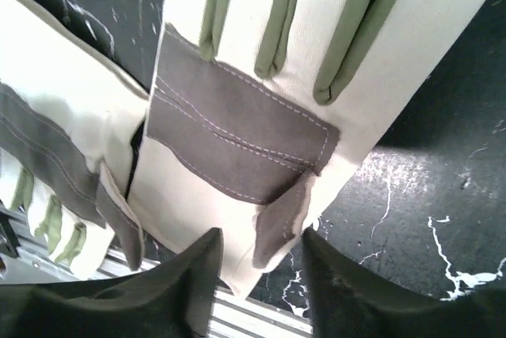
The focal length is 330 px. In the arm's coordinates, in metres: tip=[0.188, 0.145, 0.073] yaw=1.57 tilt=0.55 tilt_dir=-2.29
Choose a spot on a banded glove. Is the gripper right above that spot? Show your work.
Banded glove: pixel (73, 110)
Going straight down, the gripper lands at: (276, 216)
Gap right in the picture ≈ -0.179 m
Gap up in the picture ≈ 0.023 m
Picture right, in the arm's axes = (cos(yaw), sin(yaw)) = (cos(1.57), sin(1.57)) = (0.001, 1.000)
Picture up, in the arm's axes = (-sin(yaw), cos(yaw)) = (-1.000, 0.001)
Move = gap right × picture right + gap up × picture up = -0.179 × (0.001, 1.000) + 0.023 × (-1.000, 0.001) = (-0.023, -0.179) m
New position = tip + move = (0.188, 0.145) + (-0.023, -0.179) = (0.165, -0.034) m
Distance to move = √((-0.023)² + (-0.179)²) = 0.180 m
Lined up (within 0.02 m)? 0.180 ≥ 0.02, so no
